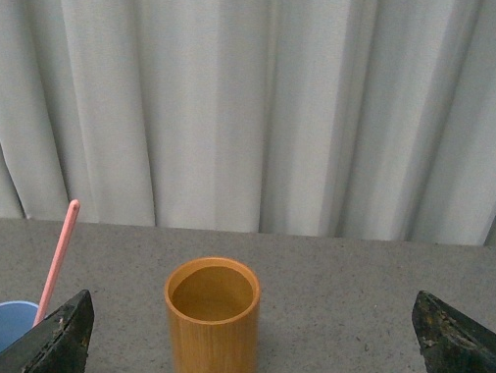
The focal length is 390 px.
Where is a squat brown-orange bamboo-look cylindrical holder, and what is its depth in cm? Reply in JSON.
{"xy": [211, 337], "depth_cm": 30.9}
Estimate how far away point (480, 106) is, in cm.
52.1
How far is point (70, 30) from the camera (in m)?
0.47
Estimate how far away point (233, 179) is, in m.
0.58
